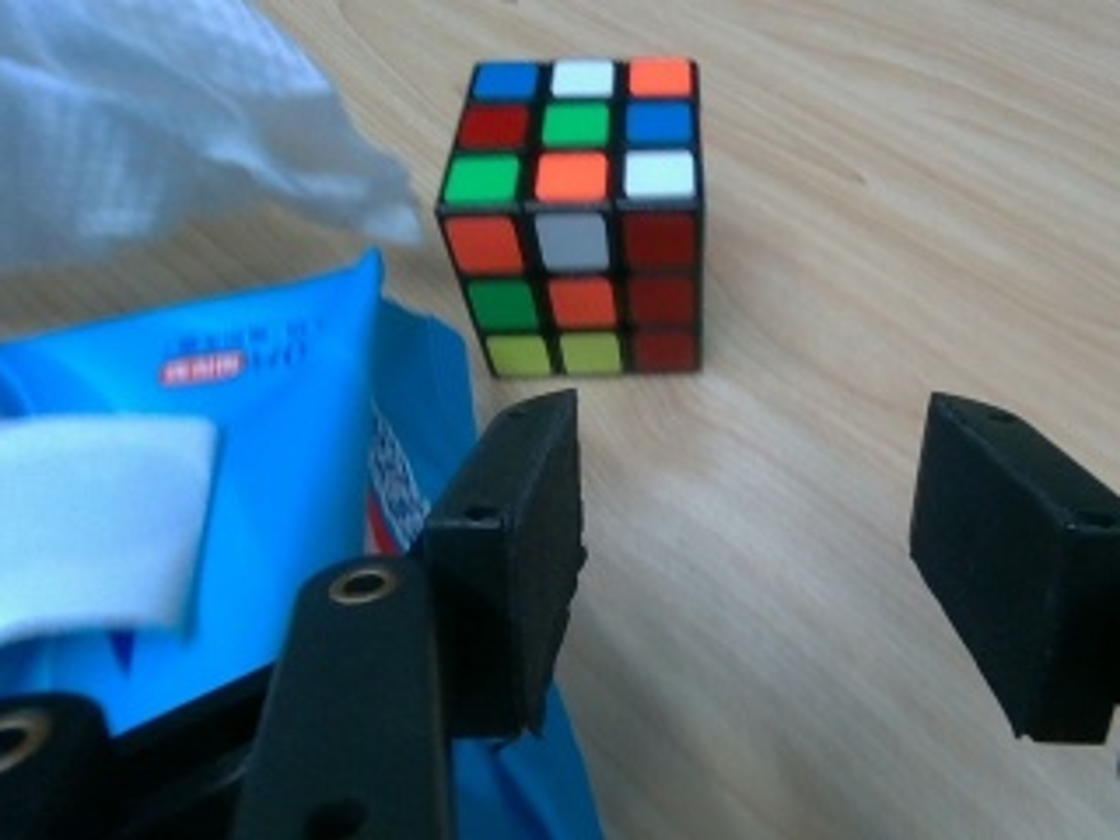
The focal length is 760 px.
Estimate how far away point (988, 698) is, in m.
0.150
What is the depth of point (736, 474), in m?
0.182
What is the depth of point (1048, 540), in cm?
7.2
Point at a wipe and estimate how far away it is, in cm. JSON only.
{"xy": [71, 495], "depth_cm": 8.8}
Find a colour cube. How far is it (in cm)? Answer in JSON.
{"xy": [568, 197], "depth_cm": 15.4}
